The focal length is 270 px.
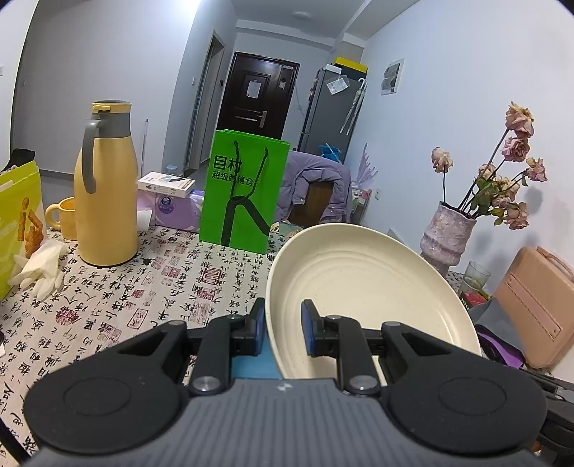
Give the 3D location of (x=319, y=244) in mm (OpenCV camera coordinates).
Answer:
(27, 4, 215)

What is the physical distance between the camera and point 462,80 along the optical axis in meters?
1.061

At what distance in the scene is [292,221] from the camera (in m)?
1.384

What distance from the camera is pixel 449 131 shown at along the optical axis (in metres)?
1.217

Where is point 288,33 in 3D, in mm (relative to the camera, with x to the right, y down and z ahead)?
(60, -3600, 3693)

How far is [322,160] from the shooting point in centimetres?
132.5

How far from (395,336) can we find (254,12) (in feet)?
15.693

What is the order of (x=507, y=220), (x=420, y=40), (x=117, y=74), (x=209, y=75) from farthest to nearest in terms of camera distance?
(x=209, y=75) → (x=117, y=74) → (x=420, y=40) → (x=507, y=220)

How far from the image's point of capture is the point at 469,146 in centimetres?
105.0

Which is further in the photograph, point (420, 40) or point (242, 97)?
point (242, 97)

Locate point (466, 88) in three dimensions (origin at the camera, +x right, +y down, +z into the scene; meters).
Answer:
(0.990, -0.815, 1.039)

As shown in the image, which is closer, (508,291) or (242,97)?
(508,291)

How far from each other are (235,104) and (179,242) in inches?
182.97

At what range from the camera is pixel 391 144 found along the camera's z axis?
1949 millimetres

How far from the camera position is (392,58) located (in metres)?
2.028

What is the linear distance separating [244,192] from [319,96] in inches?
109.60

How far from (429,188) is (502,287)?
3.025 feet

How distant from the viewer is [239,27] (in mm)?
3605

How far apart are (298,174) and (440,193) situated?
0.785 meters

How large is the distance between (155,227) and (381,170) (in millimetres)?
1915

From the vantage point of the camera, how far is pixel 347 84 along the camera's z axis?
2770 mm

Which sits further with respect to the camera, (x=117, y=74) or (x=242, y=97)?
(x=242, y=97)

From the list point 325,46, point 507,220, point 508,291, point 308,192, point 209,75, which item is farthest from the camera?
point 325,46
